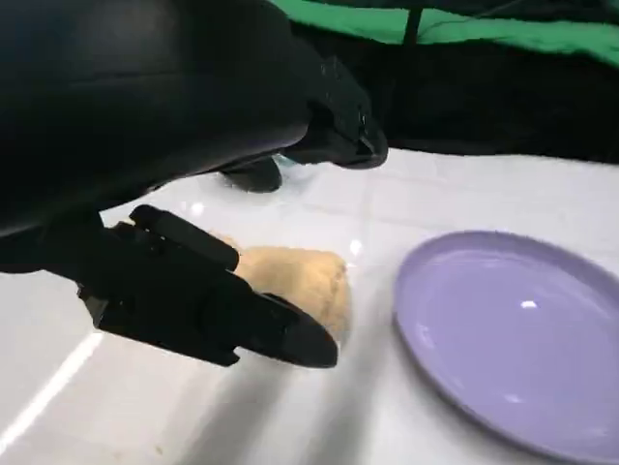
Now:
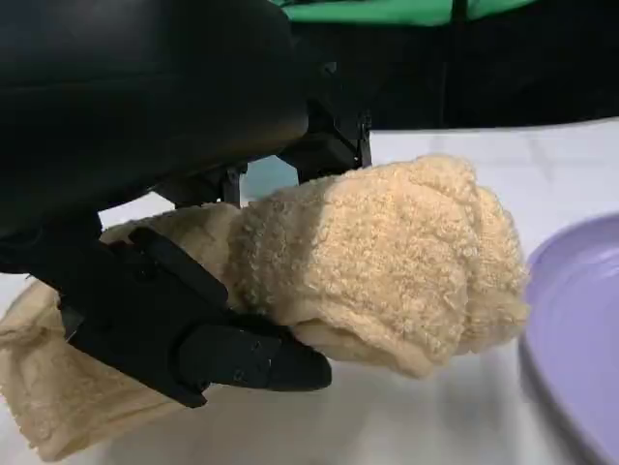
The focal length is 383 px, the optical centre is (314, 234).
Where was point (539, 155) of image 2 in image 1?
[439, 179]
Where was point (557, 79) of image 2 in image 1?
[477, 107]
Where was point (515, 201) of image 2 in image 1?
[415, 212]
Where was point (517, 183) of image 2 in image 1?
[419, 199]
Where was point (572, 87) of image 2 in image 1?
[487, 116]
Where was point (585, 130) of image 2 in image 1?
[475, 163]
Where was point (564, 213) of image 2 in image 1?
[441, 225]
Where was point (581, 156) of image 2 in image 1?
[466, 184]
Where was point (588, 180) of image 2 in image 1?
[463, 203]
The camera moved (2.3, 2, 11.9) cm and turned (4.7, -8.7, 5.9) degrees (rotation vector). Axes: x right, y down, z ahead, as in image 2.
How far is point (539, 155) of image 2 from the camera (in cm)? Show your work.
Match in image 1: (439, 179)
Lens distortion: small
With the camera's turn undone = (439, 179) rotated by (-4.7, 8.7, -5.9) degrees = (500, 192)
Parallax in x = 500 - 539 = -39 px
Pixels from centre = 500 - 314 = 186 px
Depth = (focal length · move right - pixels from centre · move ahead) / parallax = (383 · 2.3 - 186 · 11.9) / (-39) = (880.9 - 2213.4) / (-39) = -1332.5 / (-39) = 34.2 cm
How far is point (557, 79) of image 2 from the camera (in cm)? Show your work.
Match in image 1: (477, 107)
Lens distortion: small
With the camera's turn undone = (477, 107) rotated by (-4.7, 8.7, -5.9) degrees = (532, 113)
Parallax in y = 113 - 79 = 34 px
Pixels from centre = 113 - 234 = -121 px
Depth = (focal length · move down - pixels from centre · move ahead) / parallax = (383 · 2 - (-121) · 11.9) / 34 = (766 - (-1439.9)) / 34 = 2205.9 / 34 = 64.9 cm
